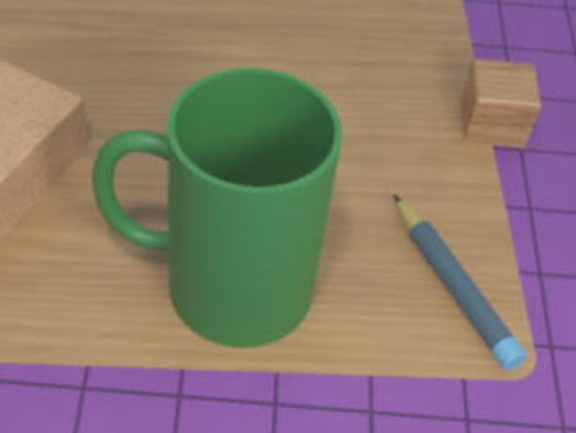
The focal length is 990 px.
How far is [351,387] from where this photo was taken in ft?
1.55

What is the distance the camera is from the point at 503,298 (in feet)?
1.68

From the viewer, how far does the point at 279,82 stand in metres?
0.44

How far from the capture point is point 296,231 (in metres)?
0.42

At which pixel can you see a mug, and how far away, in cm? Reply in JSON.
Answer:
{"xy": [227, 228], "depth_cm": 41.1}

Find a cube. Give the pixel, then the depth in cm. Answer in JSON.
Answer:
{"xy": [500, 102], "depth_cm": 55.7}

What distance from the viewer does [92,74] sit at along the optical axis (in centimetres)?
59.4

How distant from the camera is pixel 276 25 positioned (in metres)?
0.64

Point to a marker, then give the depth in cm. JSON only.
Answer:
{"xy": [463, 290], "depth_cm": 49.8}

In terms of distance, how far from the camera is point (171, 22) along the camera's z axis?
0.63 meters

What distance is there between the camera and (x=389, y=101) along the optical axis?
60.0cm
